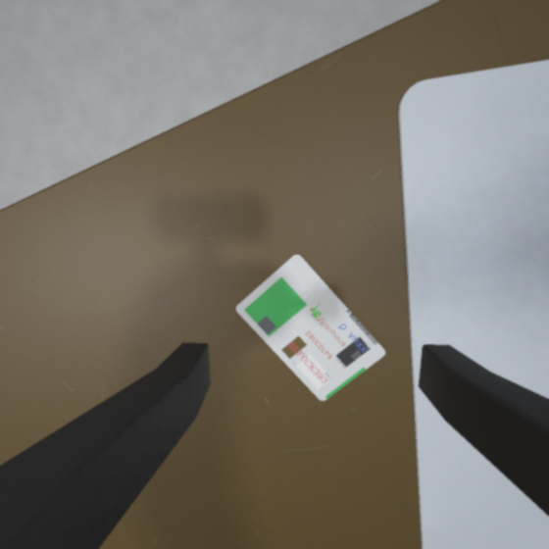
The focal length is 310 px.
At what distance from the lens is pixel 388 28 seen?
166 mm

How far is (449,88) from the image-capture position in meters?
0.166

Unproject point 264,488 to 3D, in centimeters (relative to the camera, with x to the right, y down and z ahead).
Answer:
(-0.7, 15.4, 22.4)

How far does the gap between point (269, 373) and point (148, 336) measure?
0.276ft

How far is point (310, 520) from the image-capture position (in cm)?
22.6

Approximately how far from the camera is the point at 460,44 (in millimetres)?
165

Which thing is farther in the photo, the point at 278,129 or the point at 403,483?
the point at 403,483

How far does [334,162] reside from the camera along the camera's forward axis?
18.0 centimetres

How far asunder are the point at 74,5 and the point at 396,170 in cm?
106.3

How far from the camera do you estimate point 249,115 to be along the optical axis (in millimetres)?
179

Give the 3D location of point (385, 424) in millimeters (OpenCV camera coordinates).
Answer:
(74, 100, 208)

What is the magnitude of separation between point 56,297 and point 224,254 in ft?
0.387

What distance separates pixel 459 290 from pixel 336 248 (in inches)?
3.02

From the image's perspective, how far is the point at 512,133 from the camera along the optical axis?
16.8 cm

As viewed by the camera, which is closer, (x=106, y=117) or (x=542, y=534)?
(x=542, y=534)

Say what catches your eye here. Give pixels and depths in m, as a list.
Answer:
- card [310, 328]: 0.199 m

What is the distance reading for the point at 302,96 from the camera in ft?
0.574

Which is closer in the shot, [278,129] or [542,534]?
[278,129]
